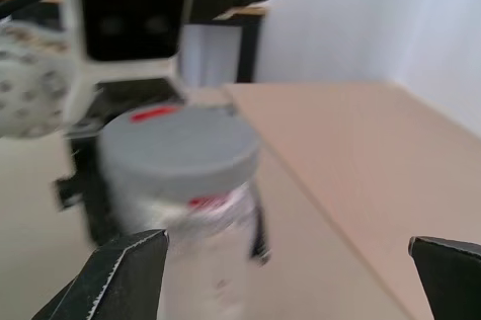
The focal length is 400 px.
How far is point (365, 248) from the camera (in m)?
0.416
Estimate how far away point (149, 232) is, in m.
0.098
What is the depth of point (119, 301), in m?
0.070
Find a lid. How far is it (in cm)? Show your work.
Pixel: (189, 152)
Opposite edges: (99, 151), (256, 155)
Span in pixels = sqrt((256 - 99)**2 + (155 - 151)**2) = 157 px
Actual span ~ 5.1 cm
Depth = focal length * actual span / span in pixels = 400 * 5.1 / 157 = 13.0 cm
